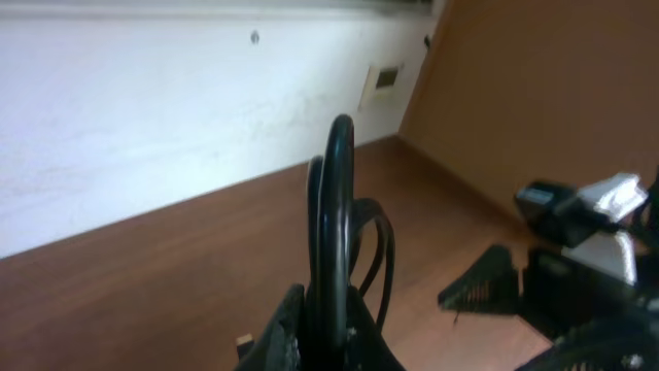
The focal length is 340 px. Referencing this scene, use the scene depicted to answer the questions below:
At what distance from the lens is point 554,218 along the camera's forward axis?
0.234 m

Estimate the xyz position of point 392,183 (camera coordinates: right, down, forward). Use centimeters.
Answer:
(17.0, -0.6, 91.4)

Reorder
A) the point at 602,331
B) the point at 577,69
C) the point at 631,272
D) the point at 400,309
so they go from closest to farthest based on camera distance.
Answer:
the point at 602,331, the point at 631,272, the point at 400,309, the point at 577,69

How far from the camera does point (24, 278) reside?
1.691ft

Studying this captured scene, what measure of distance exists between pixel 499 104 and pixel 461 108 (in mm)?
107

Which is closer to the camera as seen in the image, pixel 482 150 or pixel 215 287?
pixel 215 287

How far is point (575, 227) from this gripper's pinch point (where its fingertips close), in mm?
216

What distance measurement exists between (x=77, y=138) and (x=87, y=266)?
21.2 centimetres

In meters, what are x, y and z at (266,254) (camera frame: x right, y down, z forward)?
(-0.124, 0.132, 0.649)

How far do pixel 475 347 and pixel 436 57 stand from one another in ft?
2.527

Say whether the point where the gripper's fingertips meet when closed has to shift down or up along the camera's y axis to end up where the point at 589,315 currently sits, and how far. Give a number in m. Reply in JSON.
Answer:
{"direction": "down", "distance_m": 0.058}

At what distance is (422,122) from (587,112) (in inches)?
17.01

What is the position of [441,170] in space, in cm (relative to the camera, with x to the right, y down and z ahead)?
(33.8, -4.7, 101.9)

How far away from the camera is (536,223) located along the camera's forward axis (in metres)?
0.258

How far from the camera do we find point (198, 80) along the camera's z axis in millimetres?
573

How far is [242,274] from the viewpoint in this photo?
23.72 inches

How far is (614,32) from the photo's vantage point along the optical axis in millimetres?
673

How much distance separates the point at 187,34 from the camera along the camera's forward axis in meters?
0.519

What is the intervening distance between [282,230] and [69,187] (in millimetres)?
375

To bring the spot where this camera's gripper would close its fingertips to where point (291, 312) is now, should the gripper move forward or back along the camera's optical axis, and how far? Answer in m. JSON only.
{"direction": "back", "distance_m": 0.020}

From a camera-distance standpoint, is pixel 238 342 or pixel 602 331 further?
pixel 238 342

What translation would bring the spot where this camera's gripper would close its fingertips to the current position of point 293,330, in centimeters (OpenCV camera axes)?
(-0.6, -0.4, -2.7)

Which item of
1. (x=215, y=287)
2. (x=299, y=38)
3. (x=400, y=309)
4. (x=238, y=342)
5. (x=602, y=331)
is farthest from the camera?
(x=299, y=38)

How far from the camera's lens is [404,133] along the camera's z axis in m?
1.133

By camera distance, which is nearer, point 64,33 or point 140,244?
point 64,33

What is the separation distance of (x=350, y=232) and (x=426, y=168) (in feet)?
3.211

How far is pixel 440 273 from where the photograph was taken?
2.303 feet
